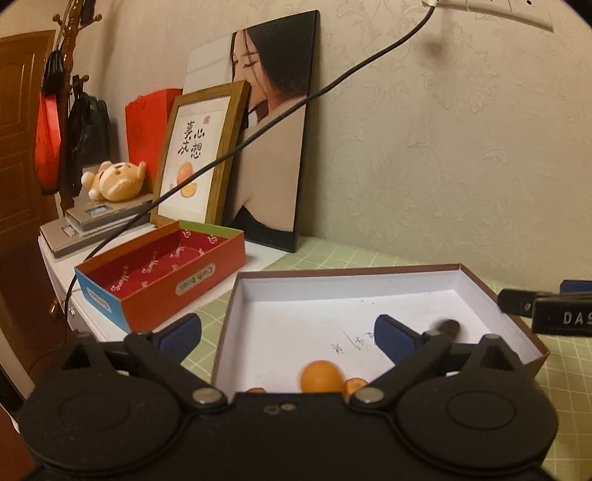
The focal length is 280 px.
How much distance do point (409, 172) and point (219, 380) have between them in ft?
1.44

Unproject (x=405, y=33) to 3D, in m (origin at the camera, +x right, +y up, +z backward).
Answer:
(0.203, 0.386, -0.339)

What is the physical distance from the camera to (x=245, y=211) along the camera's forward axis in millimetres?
552

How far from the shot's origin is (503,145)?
33.0cm

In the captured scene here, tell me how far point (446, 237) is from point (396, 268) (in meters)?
0.17

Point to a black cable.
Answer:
[259,131]

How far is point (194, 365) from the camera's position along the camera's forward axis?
25.9cm

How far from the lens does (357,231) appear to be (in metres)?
0.54

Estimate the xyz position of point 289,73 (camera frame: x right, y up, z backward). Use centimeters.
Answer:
(-0.3, 33.9, -44.6)

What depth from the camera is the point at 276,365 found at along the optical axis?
26.4 centimetres

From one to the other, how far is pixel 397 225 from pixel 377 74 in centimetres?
28.6

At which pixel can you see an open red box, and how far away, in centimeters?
(163, 265), 46.9 centimeters

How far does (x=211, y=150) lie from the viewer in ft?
1.73

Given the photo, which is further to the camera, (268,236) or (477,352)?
(268,236)

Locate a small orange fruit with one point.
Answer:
[321,376]

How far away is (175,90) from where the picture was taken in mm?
602

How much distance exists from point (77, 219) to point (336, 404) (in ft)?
2.50

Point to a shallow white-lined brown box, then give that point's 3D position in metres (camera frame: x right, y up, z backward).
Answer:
(346, 276), at (0.073, -0.032, -0.356)

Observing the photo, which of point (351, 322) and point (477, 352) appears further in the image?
point (351, 322)

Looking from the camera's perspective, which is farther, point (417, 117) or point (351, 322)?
point (417, 117)

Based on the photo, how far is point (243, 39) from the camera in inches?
19.06

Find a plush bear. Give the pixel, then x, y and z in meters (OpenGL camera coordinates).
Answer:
[117, 181], at (-0.483, 0.194, -0.639)
